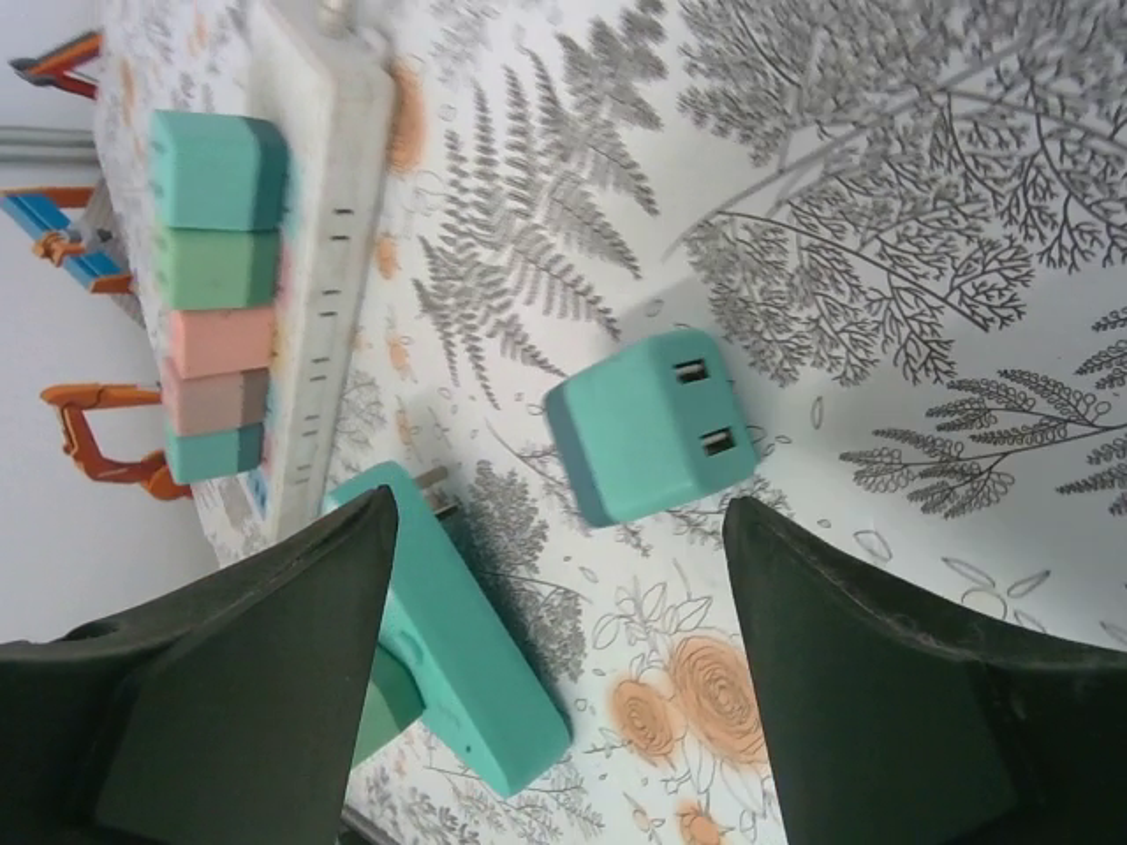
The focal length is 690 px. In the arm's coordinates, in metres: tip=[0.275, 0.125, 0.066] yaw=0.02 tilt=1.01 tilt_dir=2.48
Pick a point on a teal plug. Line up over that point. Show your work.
Teal plug: pixel (647, 426)
Where the gripper would land: (649, 478)
Error right in the image ≈ -0.002 m
Error up in the image ≈ 0.012 m
Image right, in the arm's axes = (cos(yaw), sin(yaw)) = (cos(0.02), sin(0.02)) = (1.000, 0.020)
Image up, in the arm's axes = (-sin(yaw), cos(yaw)) = (-0.020, 1.000)
Move = error right × image right + error up × image up = -0.002 × (1.000, 0.020) + 0.012 × (-0.020, 1.000) = (-0.002, 0.012) m
Target = tip + move = (0.275, 0.125) + (-0.002, 0.012) = (0.273, 0.137) m
Distance to move = √((-0.002)² + 0.012²) = 0.012 m
Lined up to begin with (within 0.02 m)? 0.012 < 0.02, so yes
